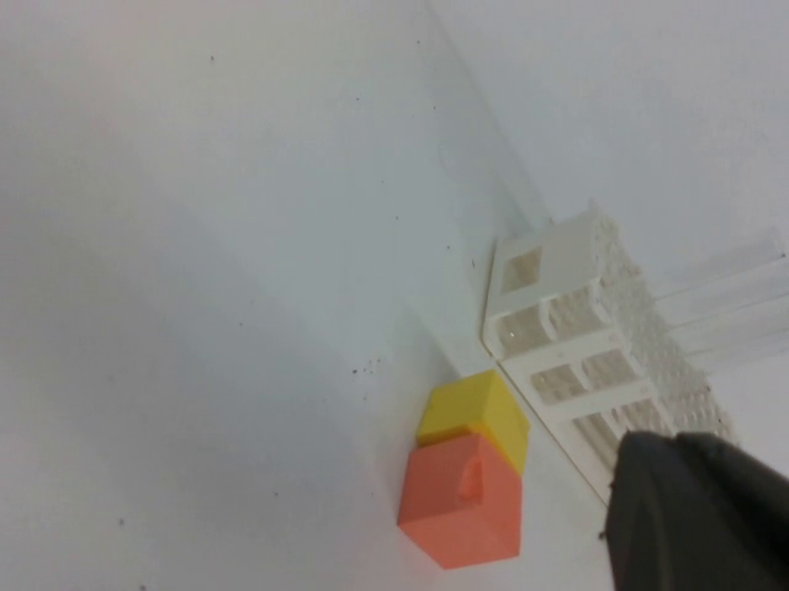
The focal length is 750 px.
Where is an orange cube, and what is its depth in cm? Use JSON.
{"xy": [461, 499], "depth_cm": 27.6}
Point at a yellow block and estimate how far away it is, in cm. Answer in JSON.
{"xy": [477, 403], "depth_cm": 31.6}
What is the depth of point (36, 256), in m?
0.207
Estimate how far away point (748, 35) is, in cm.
55.1
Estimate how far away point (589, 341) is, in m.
0.400
